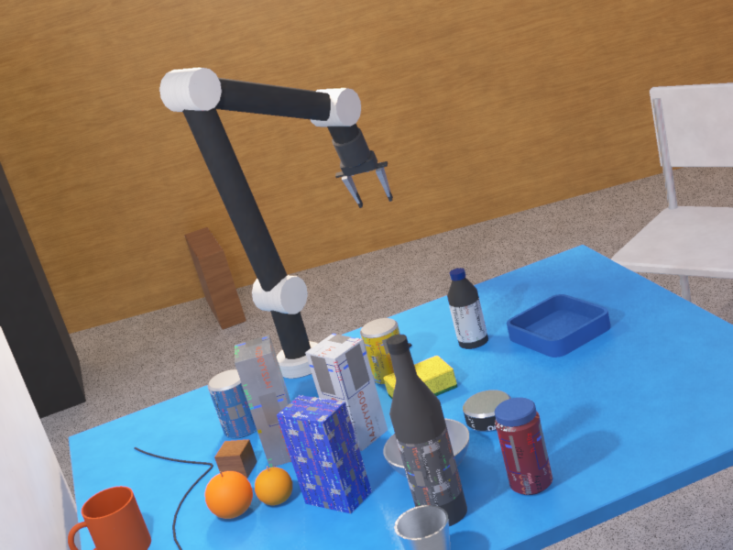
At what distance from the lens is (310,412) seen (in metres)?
1.626

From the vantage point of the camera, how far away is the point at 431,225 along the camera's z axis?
491.4cm

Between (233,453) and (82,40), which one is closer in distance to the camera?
(233,453)

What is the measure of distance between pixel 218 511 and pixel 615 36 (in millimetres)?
3572

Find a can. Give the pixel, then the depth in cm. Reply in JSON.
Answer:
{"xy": [231, 404], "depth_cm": 193.2}

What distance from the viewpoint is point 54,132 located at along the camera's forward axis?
15.075 feet

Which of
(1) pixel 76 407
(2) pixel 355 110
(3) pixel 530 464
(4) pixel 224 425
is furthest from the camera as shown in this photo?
(1) pixel 76 407

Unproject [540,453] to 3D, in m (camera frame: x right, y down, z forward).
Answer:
(0.256, 0.263, 1.555)

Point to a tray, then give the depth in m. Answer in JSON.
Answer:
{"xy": [558, 324], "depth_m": 2.054}

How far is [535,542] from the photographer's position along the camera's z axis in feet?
4.916

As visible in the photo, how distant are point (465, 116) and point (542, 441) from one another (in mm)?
3330

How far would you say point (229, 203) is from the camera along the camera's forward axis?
1.985m

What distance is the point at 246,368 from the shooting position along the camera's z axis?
5.797ft

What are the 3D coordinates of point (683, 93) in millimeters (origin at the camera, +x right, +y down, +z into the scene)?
(941, -536, 3123)

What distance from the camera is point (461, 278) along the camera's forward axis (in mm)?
2018

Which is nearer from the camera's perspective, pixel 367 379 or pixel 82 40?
pixel 367 379

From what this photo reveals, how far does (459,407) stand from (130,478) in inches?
24.24

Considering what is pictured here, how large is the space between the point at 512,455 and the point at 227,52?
10.927ft

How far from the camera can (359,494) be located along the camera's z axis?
1.667 meters
